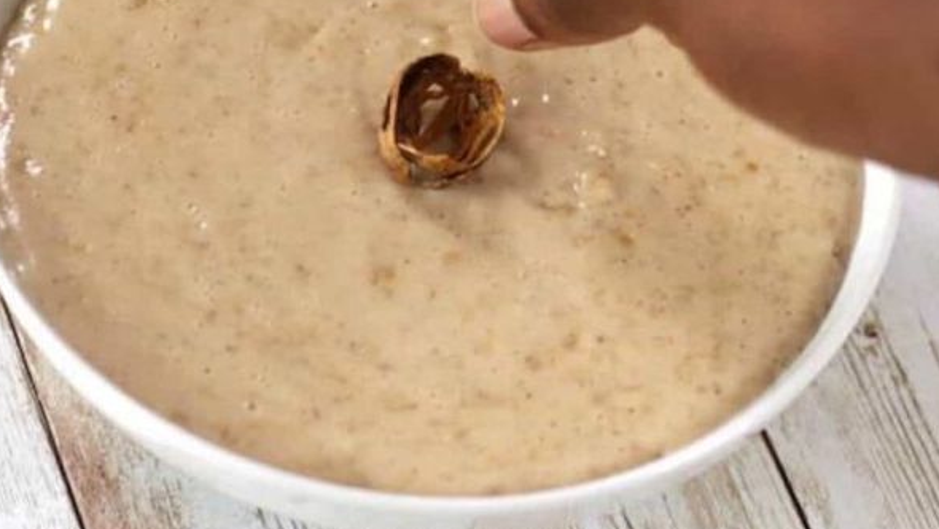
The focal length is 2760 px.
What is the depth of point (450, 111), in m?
0.496
